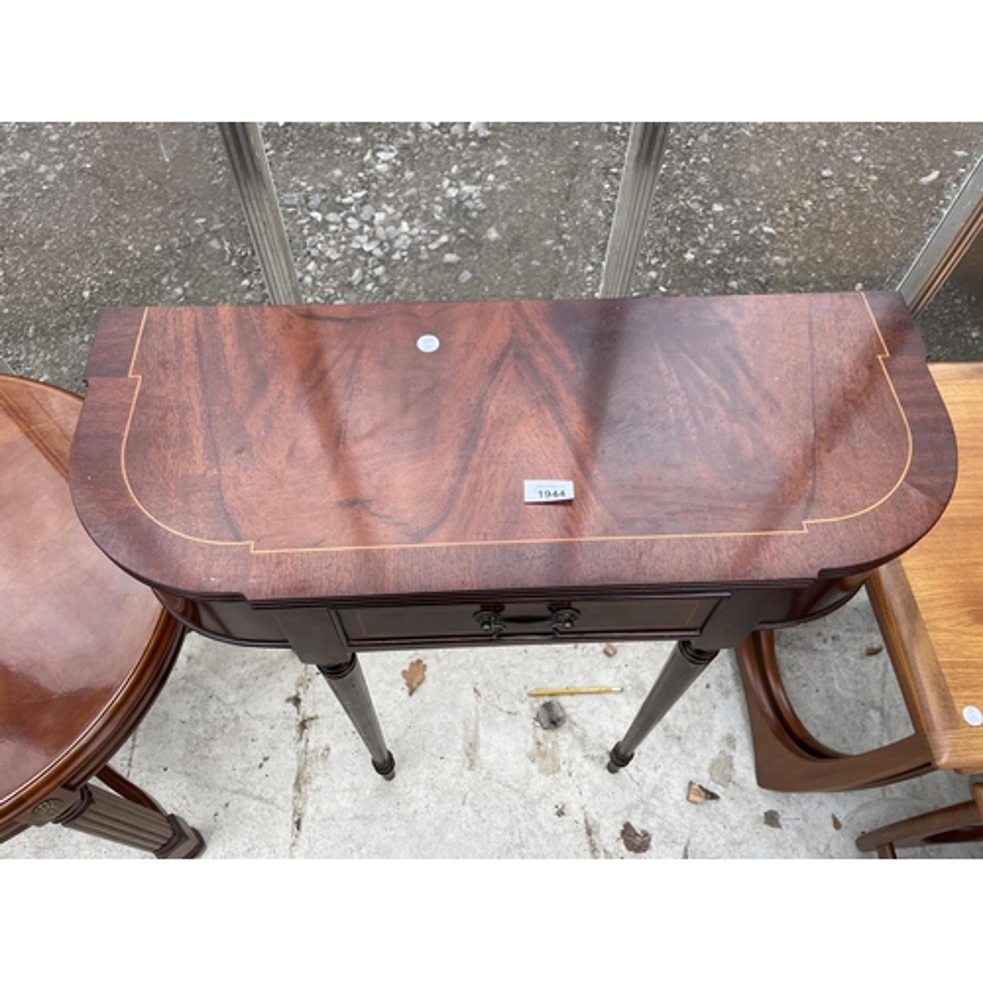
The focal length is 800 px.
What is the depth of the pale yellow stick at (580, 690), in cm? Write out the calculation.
Endpoints: (527, 693), (623, 689)
True size ≈ 20.3 cm
Apparent size = √((623 - 527)² + (693 - 689)²) = 96 px
Distance from the camera = focal length × true size / apparent size = 800 × 20.3 / 96 = 169.2 cm
